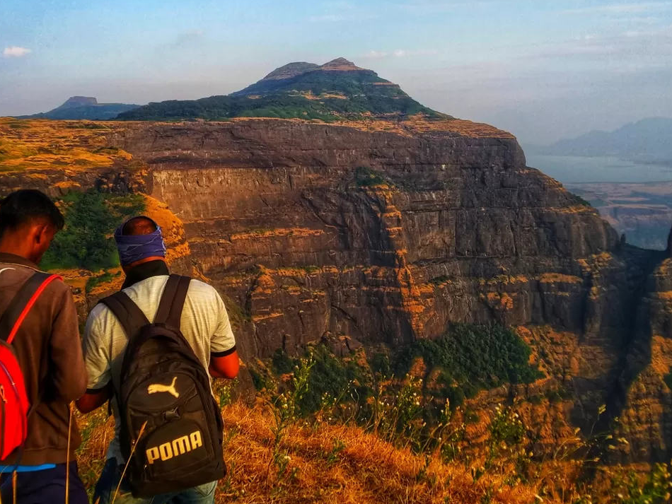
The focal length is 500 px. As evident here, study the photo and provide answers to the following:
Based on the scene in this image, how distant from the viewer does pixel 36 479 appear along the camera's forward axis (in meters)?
2.40

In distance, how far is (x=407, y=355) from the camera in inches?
1580

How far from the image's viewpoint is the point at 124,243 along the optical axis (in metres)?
2.79

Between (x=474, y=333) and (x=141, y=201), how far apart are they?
28.8m

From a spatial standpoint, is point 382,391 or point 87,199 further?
point 87,199

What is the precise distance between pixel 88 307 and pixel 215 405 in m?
20.3

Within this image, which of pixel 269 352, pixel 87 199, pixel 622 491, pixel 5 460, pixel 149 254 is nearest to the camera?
pixel 5 460

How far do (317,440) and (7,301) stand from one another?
3.76 meters

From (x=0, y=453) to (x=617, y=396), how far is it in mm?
42761

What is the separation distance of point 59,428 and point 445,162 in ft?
162

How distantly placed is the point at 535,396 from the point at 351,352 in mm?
14104

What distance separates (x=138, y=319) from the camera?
249 centimetres

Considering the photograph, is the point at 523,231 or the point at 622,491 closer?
the point at 622,491

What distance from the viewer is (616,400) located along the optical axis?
1473 inches

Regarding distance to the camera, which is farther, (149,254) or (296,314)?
(296,314)

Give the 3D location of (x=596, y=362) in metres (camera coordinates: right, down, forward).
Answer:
(21.25, 8.96, 41.51)

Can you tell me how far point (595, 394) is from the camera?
128ft

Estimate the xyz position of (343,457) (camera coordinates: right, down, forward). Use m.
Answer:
(0.07, 1.97, 4.92)

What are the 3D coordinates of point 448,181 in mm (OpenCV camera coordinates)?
(11072, -7072, 48797)

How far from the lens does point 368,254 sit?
43198 mm

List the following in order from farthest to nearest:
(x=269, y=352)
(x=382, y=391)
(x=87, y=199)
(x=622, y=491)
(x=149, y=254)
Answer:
(x=269, y=352), (x=87, y=199), (x=382, y=391), (x=622, y=491), (x=149, y=254)

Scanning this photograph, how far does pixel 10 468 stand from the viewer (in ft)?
7.59

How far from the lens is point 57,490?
2479 mm
